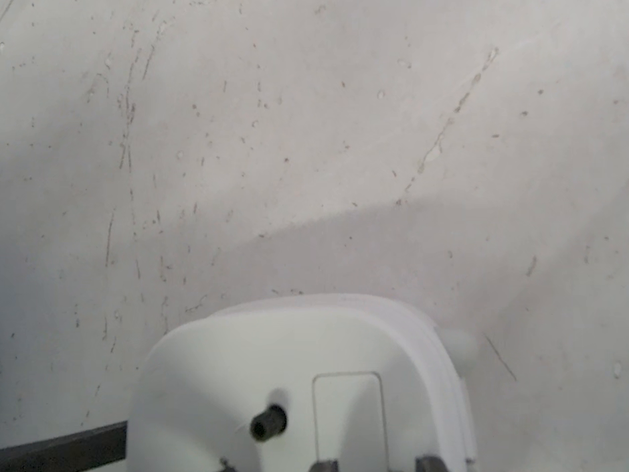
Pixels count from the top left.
Looking at this photo, what's the depth of pixel column 59, row 287?
(A) 20.4 centimetres
(B) 29.2 centimetres
A
Which is closer: pixel column 605, row 13, pixel column 118, row 454?
(A) pixel column 118, row 454
(B) pixel column 605, row 13
B
the depth at pixel column 572, row 231?
(A) 8.4 centimetres
(B) 11.8 centimetres
B
i need the depth for pixel column 102, row 313
(A) 19.3 centimetres
(B) 39.8 centimetres
A
Find out if pixel column 138, row 414 is farther than 6 centimetres from the camera
(A) Yes
(B) No
A
How far do you reckon pixel column 552, row 373 is from pixel column 605, row 13?
(A) 9.7 centimetres
(B) 6.2 centimetres
A
I'd like the distance from the camera to pixel column 552, row 373.
(A) 6.8 centimetres
(B) 11.8 centimetres
B
